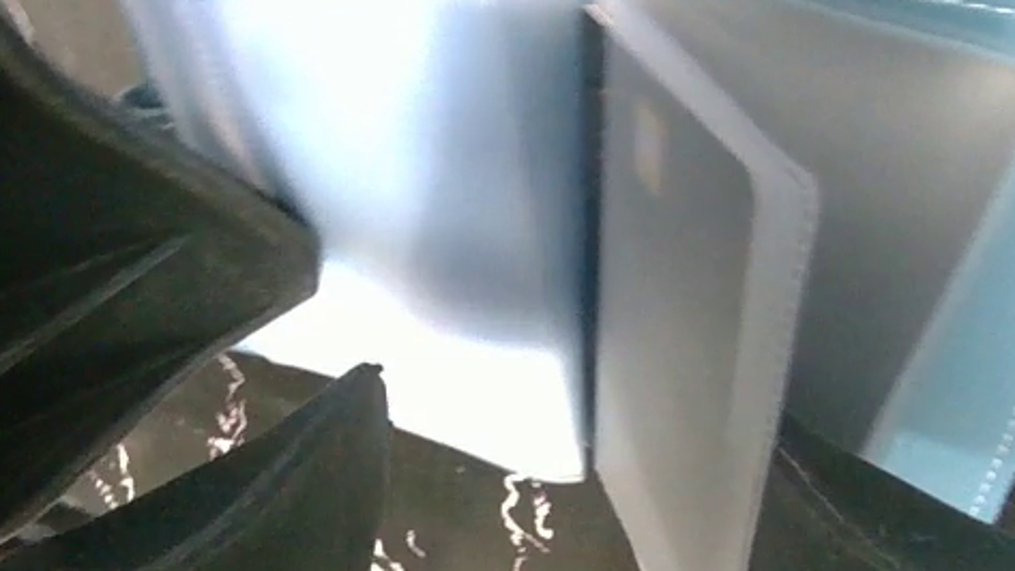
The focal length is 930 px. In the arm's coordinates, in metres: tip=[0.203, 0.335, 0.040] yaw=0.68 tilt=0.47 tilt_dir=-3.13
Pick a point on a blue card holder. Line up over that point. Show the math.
Blue card holder: pixel (471, 61)
Spot straight below the gripper: (563, 342)
Offset right in the picture: about -0.015 m
Offset up in the picture: about 0.048 m
Picture right, in the arm's axes = (cos(yaw), sin(yaw)) = (cos(0.68), sin(0.68)) = (0.778, 0.629)
Picture up, in the arm's axes = (-sin(yaw), cos(yaw)) = (-0.629, 0.778)
Move = offset right * picture right + offset up * picture up = -0.015 * (0.778, 0.629) + 0.048 * (-0.629, 0.778) = (-0.042, 0.028) m
Goal = tip + move = (0.203, 0.335) + (-0.042, 0.028) = (0.161, 0.363) m
Length of the move = sqrt((-0.042)^2 + 0.028^2) = 0.050 m
Lined up before the move (within 0.02 m)? 0.050 >= 0.02, so no
